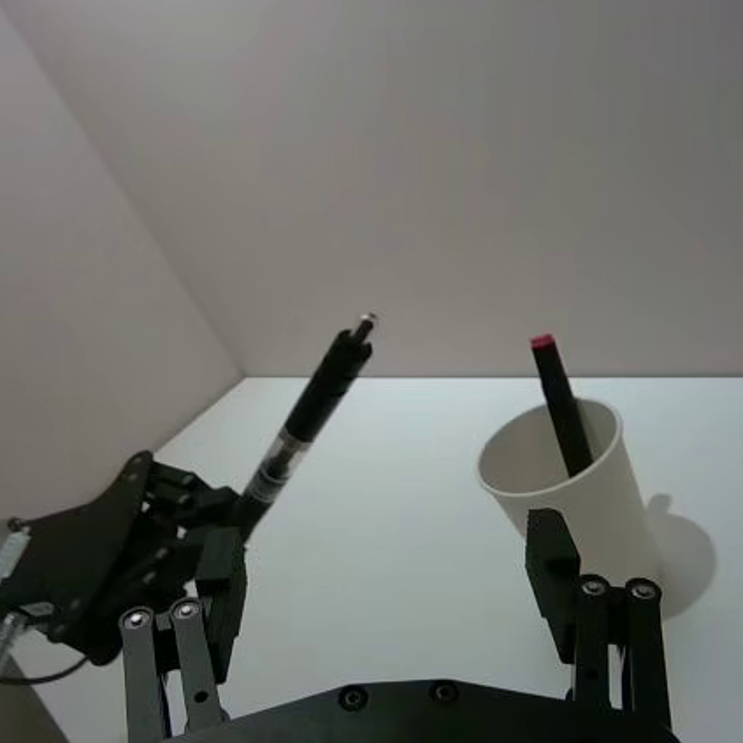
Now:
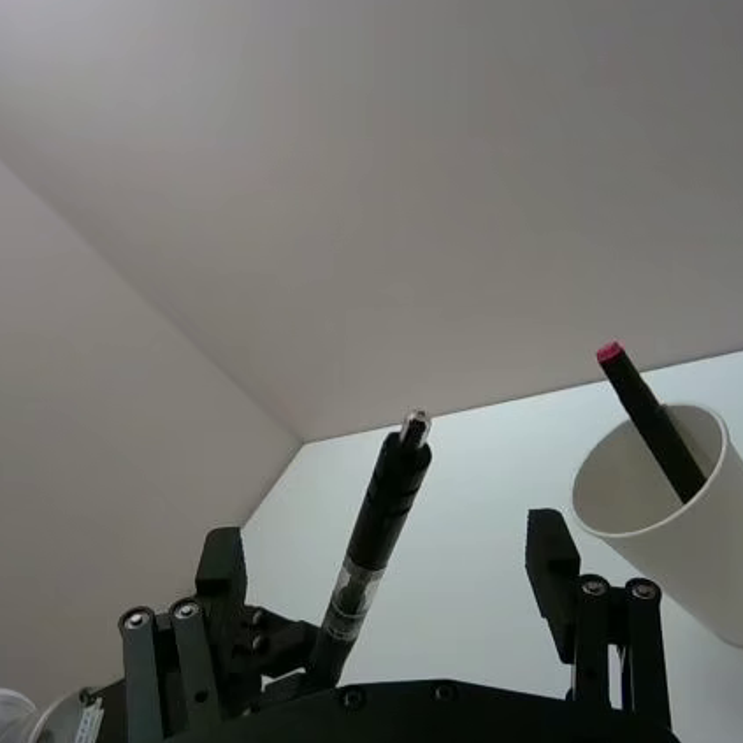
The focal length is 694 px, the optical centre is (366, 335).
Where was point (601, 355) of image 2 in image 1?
[534, 342]
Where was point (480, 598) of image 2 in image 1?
[376, 539]
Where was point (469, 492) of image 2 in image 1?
[389, 448]
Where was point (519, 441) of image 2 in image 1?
[445, 413]
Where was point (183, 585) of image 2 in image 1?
[99, 479]
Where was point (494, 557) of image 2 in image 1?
[397, 507]
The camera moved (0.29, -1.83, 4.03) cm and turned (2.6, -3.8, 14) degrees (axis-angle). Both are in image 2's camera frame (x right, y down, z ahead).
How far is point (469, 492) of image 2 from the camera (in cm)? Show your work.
Match in image 1: (389, 448)
Lens distortion: small
With the camera's turn undone = (389, 448) rotated by (-2.6, 3.8, -14) degrees = (466, 466)
Disparity in y = 466 - 492 = -26 px
Pixels from centre = 466 - 335 = 131 px
Depth = (focal length * move down - pixels from centre * move ahead) / disparity = (694 * (-1.83) - 131 * 4.03) / (-26) = (-1270.02 - 527.93) / (-26) = -1797.95 / (-26) = 69.2 cm
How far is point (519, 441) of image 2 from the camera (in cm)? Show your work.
Match in image 1: (445, 413)
Lens distortion: small
With the camera's turn undone = (445, 413) rotated by (-2.6, 3.8, -14) degrees = (513, 418)
Disparity in y = 418 - 441 = -23 px
Pixels from centre = 418 - 335 = 83 px
Depth = (focal length * move down - pixels from centre * move ahead) / disparity = (694 * (-1.83) - 83 * 4.03) / (-23) = (-1270.02 - 334.49) / (-23) = -1604.51 / (-23) = 69.8 cm
